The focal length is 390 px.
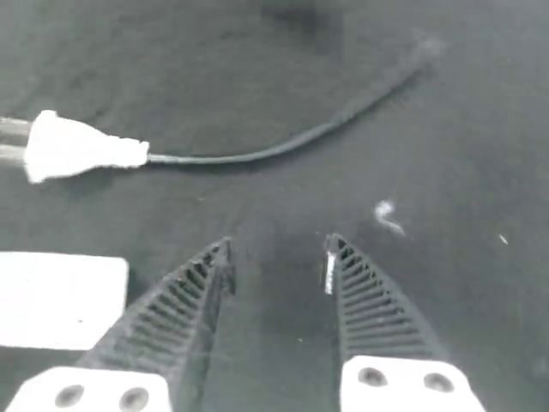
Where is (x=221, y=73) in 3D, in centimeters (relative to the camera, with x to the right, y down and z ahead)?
(-2.0, -5.3, 16.4)

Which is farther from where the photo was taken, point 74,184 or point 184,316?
point 74,184

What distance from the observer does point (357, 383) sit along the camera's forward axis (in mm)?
75

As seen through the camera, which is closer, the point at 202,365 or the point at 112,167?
the point at 202,365

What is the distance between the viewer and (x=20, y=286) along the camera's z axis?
0.14m

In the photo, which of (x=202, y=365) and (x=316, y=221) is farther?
(x=316, y=221)

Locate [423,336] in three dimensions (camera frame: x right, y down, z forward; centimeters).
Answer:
(3.5, 3.1, 8.8)

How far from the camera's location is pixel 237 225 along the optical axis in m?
0.15

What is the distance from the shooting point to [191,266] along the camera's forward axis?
0.365ft

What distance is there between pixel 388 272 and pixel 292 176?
0.05 m

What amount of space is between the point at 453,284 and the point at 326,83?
0.10 meters

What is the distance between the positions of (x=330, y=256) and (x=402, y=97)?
82 mm

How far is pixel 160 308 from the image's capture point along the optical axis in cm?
9.5

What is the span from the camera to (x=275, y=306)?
14.8 centimetres

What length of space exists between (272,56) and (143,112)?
0.06 meters

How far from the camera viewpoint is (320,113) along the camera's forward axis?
0.16m

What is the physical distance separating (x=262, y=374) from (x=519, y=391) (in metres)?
0.10

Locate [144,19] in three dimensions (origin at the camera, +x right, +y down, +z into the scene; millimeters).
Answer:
(-54, -78, 167)

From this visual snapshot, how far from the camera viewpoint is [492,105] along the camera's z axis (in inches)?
6.42

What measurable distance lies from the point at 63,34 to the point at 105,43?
1.8 centimetres

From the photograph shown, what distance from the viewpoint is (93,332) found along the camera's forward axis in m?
0.14
